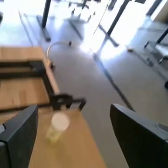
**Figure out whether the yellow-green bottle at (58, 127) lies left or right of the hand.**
Looks like left.

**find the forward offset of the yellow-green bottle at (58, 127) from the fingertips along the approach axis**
83 mm in the pointing direction.

